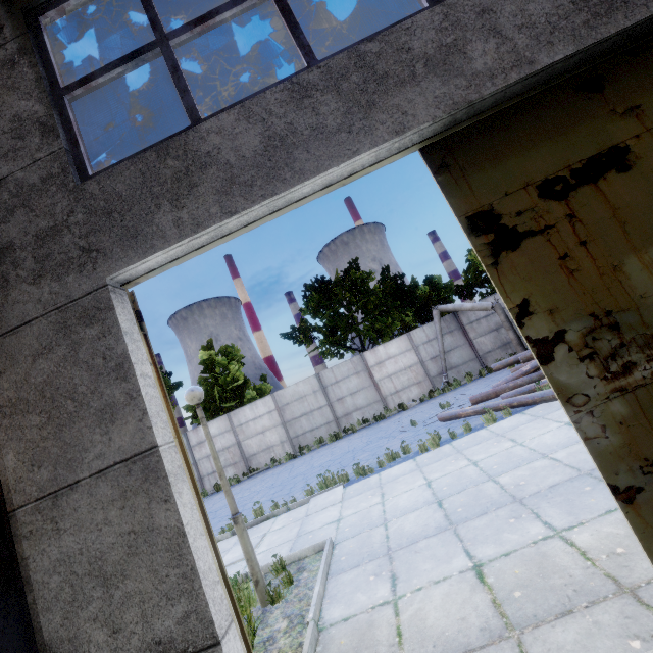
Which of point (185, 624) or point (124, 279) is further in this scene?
point (124, 279)

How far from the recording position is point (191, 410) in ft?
79.5

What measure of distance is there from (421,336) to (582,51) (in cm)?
1688

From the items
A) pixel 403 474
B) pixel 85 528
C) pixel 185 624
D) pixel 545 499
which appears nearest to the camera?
pixel 185 624

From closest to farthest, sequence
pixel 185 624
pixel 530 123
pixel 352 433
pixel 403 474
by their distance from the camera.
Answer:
pixel 185 624
pixel 530 123
pixel 403 474
pixel 352 433

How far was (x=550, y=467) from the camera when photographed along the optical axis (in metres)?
5.16

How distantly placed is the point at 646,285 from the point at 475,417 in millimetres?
8454

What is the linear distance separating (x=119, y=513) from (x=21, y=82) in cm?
390

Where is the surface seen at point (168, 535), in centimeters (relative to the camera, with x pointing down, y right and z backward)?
(144, -109, -226)

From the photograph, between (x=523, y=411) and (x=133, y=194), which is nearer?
(x=133, y=194)

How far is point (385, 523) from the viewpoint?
18.8 ft

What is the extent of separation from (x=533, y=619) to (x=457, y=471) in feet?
12.7

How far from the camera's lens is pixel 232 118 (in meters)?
2.69

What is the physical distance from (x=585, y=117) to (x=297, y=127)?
88.7 inches

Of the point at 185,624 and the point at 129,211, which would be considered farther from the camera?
the point at 129,211

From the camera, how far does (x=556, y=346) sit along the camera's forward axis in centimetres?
233

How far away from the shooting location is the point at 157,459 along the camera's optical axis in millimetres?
2344

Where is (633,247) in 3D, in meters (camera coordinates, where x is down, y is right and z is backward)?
(-0.57, 2.22, -2.37)

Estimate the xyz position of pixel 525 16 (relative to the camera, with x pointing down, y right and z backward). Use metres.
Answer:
(-2.37, 1.53, -2.50)

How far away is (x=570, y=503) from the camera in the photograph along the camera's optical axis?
411 cm

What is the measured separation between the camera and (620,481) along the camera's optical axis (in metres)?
2.16

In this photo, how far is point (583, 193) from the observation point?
247 cm

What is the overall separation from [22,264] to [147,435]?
6.00 feet
